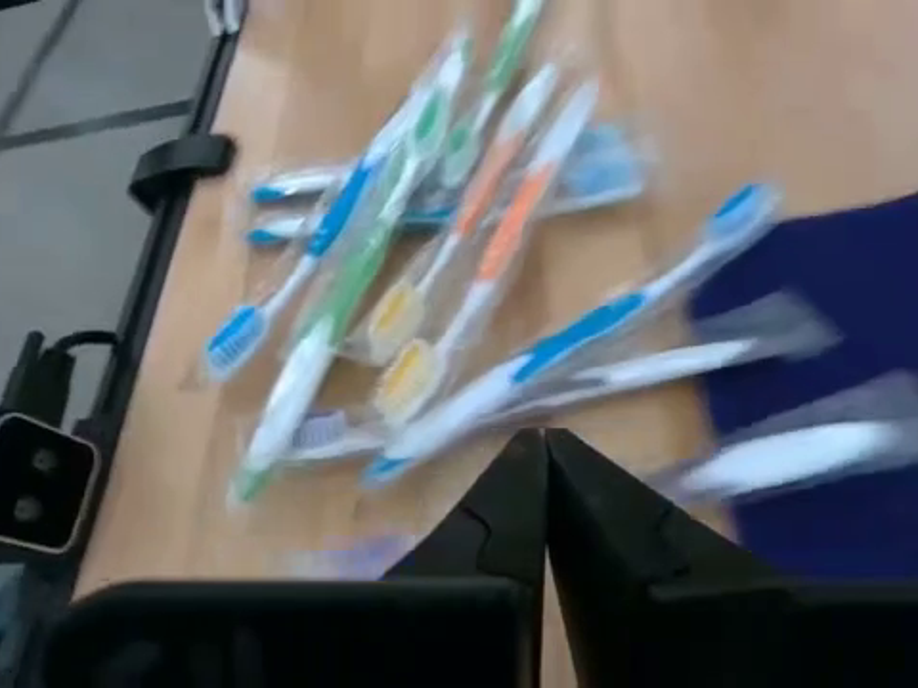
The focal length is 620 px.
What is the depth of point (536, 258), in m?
0.256
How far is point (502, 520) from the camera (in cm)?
7.1
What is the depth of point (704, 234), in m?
0.236
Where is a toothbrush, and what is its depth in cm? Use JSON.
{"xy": [741, 220], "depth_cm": 23.2}
